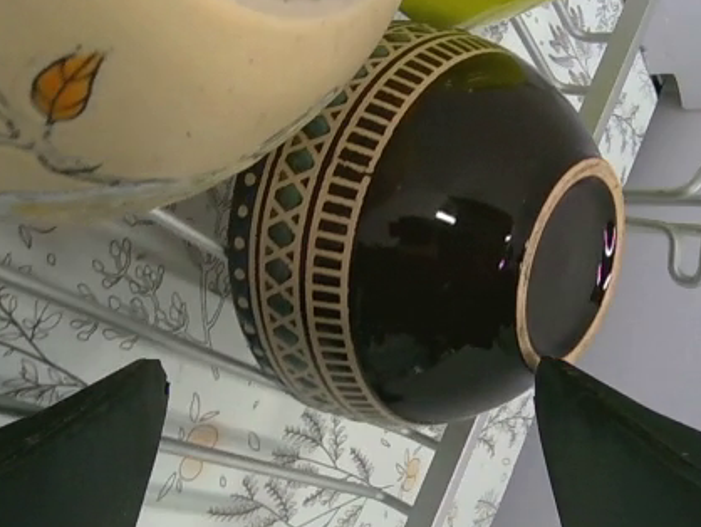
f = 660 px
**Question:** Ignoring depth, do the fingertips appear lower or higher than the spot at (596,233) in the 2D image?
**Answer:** Lower

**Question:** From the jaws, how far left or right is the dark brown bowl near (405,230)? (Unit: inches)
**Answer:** Right: 0.5 in

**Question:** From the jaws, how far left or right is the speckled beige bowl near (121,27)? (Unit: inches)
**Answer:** Left: 0.9 in

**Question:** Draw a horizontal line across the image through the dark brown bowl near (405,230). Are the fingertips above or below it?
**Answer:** Below

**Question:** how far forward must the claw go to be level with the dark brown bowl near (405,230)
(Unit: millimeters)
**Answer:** 15 mm

